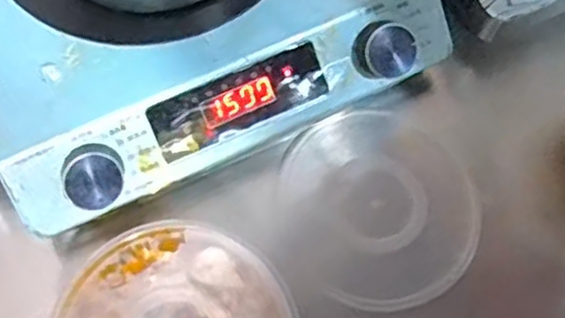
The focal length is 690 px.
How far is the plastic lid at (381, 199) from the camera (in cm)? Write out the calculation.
Endpoints: (381, 109), (381, 313)
Physical span ≈ 14.7 cm
Span in the image = 313 - 109 = 204 px
Depth = focal length · physical span / span in the image = 690 · 14.7 / 204 = 49.7 cm
